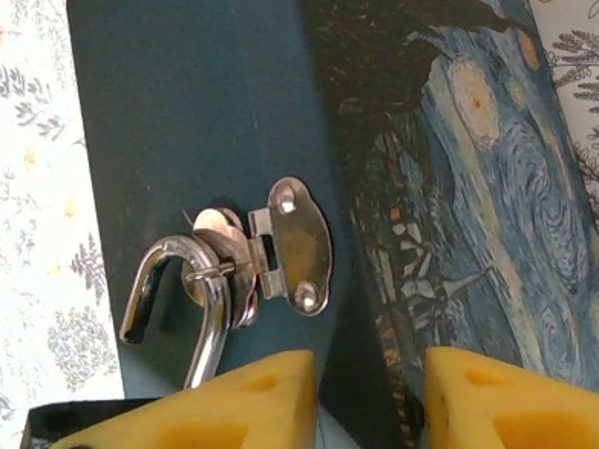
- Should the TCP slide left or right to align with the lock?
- Left.
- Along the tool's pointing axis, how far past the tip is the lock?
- 1.9 centimetres.
